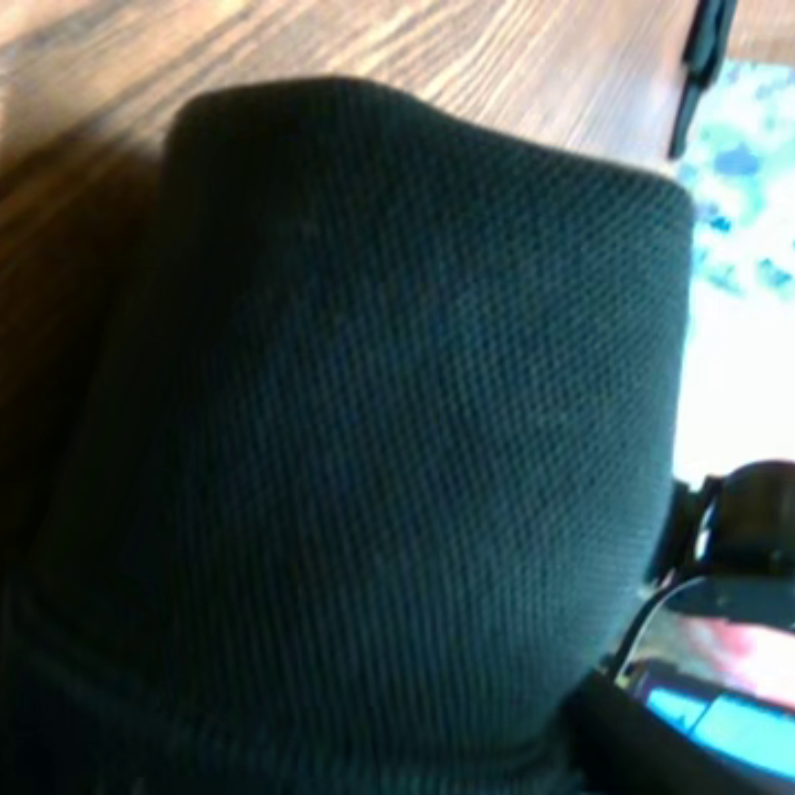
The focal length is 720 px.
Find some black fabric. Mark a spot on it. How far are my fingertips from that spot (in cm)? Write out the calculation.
Where the fingertips would meet: pixel (294, 653), depth ≈ 9.5 cm
Black fabric: pixel (325, 588), depth ≈ 6.1 cm
Ahead = object depth − fingertip depth = 6.1 − 9.5 = -3.4 cm
Right of the fingertips ≈ 0.3 cm
Down from the fingertips ≈ -1.8 cm
Distance = √(ahead² + right² + down²) = √((-3.4)² + 0.3² + (-1.8)²) = 3.9 cm
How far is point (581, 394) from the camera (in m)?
0.07
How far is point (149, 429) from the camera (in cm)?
6.6
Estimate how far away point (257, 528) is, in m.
0.06
